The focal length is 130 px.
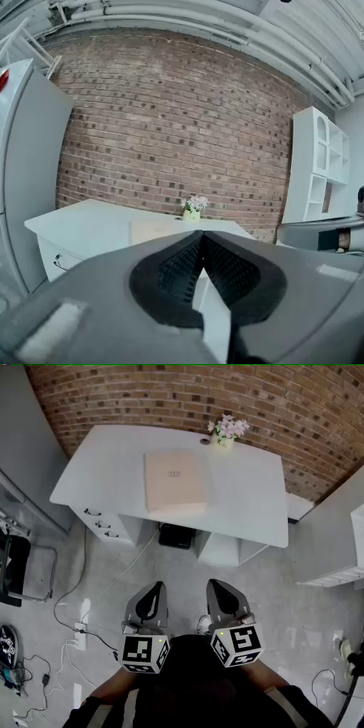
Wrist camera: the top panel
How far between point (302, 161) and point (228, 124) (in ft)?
2.594

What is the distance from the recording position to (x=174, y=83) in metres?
0.907

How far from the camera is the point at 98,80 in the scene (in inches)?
33.56

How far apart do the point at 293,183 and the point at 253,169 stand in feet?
1.484

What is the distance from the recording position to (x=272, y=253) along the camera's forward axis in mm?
58

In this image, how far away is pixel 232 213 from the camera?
1.046m

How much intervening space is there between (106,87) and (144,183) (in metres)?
0.896

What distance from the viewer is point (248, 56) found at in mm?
910

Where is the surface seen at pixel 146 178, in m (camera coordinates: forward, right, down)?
(0.969, -0.268, -0.020)

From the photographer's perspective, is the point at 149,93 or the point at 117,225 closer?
the point at 117,225

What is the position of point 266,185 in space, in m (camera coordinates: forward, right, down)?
(1.054, 0.794, 0.051)

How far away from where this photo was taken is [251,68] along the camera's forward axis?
92.9 cm

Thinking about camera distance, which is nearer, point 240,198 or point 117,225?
point 117,225

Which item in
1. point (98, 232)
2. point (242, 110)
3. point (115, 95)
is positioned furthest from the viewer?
point (242, 110)

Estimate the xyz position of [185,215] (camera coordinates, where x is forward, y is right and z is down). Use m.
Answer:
(0.919, 0.019, 0.243)

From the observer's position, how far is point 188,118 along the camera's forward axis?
37.25 inches

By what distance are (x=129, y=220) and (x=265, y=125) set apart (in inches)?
54.60

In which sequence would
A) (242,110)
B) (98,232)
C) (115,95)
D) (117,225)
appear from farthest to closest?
(242,110)
(115,95)
(117,225)
(98,232)

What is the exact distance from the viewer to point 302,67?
772 mm

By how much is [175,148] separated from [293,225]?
0.922m

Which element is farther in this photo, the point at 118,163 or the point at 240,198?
the point at 240,198

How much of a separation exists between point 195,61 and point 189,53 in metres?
0.108

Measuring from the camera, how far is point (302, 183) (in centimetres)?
84.8
